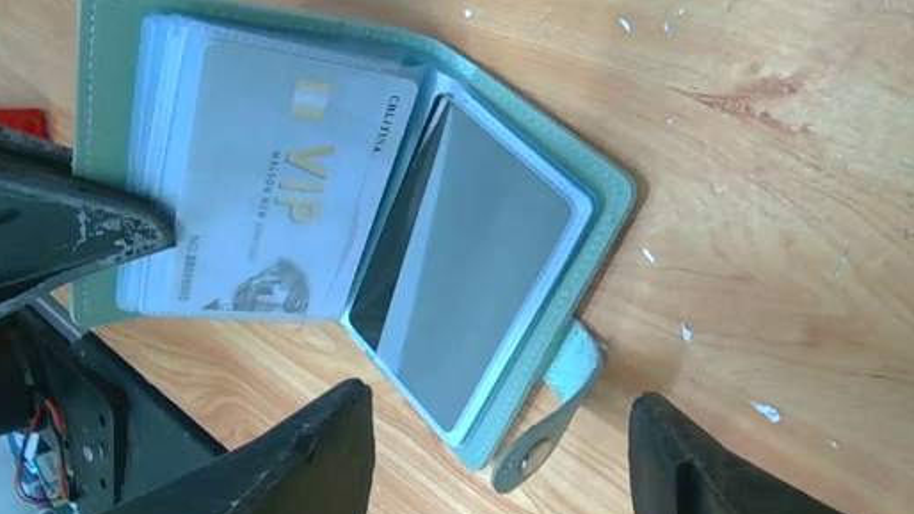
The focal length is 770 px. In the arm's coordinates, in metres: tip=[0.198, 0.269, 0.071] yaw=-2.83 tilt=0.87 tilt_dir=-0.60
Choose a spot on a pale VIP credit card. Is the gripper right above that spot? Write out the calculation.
Pale VIP credit card: pixel (288, 125)
Where the gripper would land: (641, 335)
Error right in the image ≈ -0.079 m
Error up in the image ≈ 0.054 m
Image right, in the arm's axes = (cos(yaw), sin(yaw)) = (cos(-2.83), sin(-2.83)) = (-0.952, -0.307)
Image up, in the arm's axes = (-sin(yaw), cos(yaw)) = (0.307, -0.952)
Move = error right * image right + error up * image up = -0.079 * (-0.952, -0.307) + 0.054 * (0.307, -0.952) = (0.092, -0.027) m
Target = tip + move = (0.198, 0.269) + (0.092, -0.027) = (0.290, 0.242) m
Distance to move = sqrt(0.092^2 + (-0.027)^2) = 0.096 m
Lined up (within 0.02 m)? 0.096 >= 0.02, so no
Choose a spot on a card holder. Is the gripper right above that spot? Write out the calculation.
Card holder: pixel (555, 354)
Where the gripper would land: (641, 335)
Error right in the image ≈ -0.025 m
Error up in the image ≈ -0.008 m
Image right, in the arm's axes = (cos(yaw), sin(yaw)) = (cos(-2.83), sin(-2.83)) = (-0.952, -0.307)
Image up, in the arm's axes = (-sin(yaw), cos(yaw)) = (0.307, -0.952)
Move = error right * image right + error up * image up = -0.025 * (-0.952, -0.307) + (-0.008) * (0.307, -0.952) = (0.021, 0.015) m
Target = tip + move = (0.198, 0.269) + (0.021, 0.015) = (0.219, 0.284) m
Distance to move = sqrt(0.021^2 + 0.015^2) = 0.026 m
Lined up (within 0.02 m)? 0.026 >= 0.02, so no
